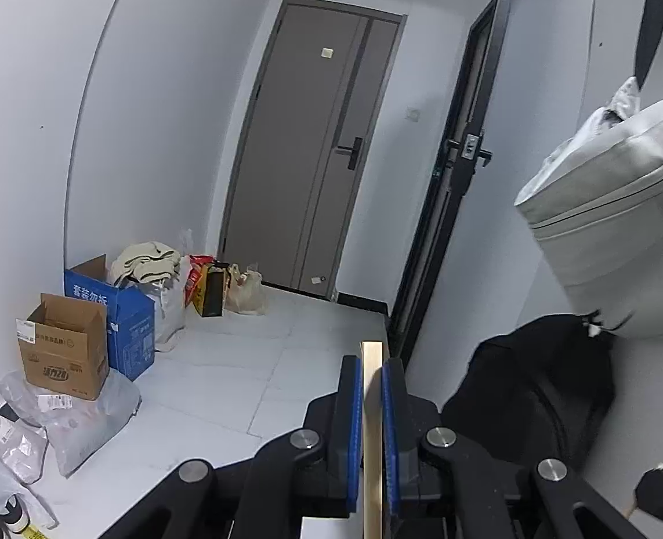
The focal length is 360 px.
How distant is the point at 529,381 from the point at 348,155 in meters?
2.05

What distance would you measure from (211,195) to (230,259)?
1.567ft

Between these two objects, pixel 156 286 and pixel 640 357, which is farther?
pixel 156 286

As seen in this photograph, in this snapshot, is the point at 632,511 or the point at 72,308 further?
the point at 72,308

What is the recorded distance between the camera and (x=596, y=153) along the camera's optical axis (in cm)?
20.2

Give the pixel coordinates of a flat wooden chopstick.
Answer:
(372,472)

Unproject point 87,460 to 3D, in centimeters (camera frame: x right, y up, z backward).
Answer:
(-69.7, -51.0, -71.3)

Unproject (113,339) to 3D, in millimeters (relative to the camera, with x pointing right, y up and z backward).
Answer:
(-708, -215, -981)

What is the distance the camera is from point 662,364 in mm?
253

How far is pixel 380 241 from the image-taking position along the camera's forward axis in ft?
7.61

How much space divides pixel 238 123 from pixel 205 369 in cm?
157.1

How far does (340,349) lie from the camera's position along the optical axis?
1.79 meters

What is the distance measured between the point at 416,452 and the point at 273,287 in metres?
2.38

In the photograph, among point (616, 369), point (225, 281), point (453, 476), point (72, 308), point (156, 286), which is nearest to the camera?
point (453, 476)

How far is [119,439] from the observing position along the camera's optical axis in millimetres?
842

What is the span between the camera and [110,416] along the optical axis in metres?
0.82

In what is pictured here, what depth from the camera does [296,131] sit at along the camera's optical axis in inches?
86.33

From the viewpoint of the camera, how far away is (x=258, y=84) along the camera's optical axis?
6.939 feet
